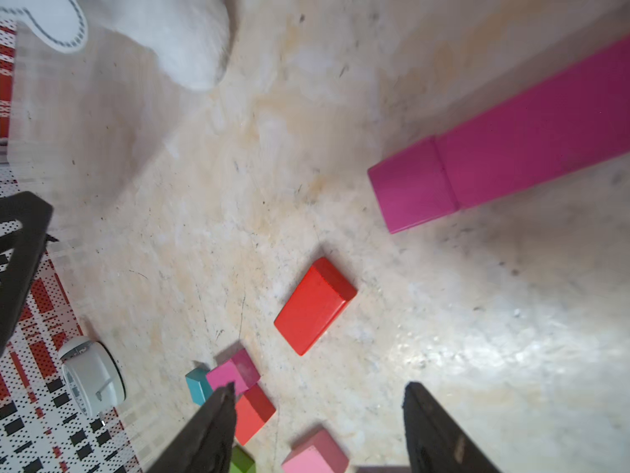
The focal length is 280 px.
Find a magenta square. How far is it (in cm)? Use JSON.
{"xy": [409, 179], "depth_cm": 12.1}
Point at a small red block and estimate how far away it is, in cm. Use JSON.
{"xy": [255, 409], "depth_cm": 24.1}
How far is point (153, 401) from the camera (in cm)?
43.0
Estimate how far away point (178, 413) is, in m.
0.381
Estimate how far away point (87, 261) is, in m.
0.448
